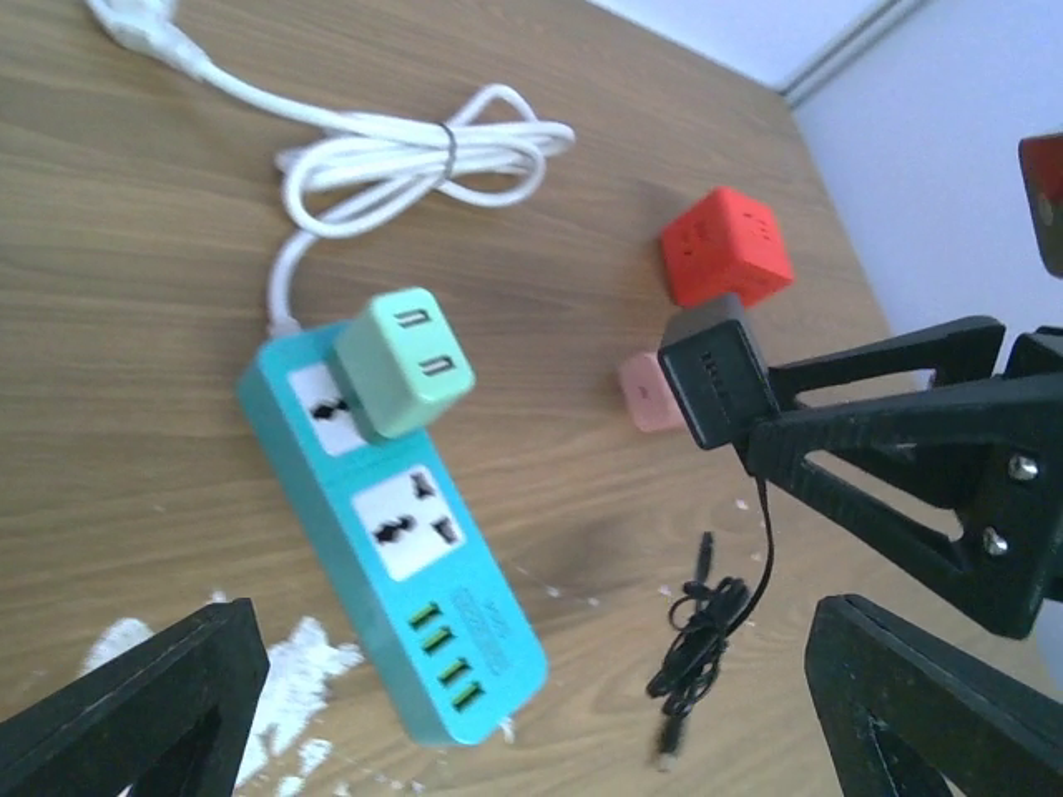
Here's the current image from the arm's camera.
<question>Looking at the picture, what's the actual width of the teal power strip?</question>
<answer>5.6 centimeters</answer>
<question>How long is the teal power strip, as best you can tell?</question>
<answer>15.7 centimeters</answer>
<question>From the camera, how far is the plug @ (x=401, y=366)?</question>
<answer>20.7 centimeters</answer>
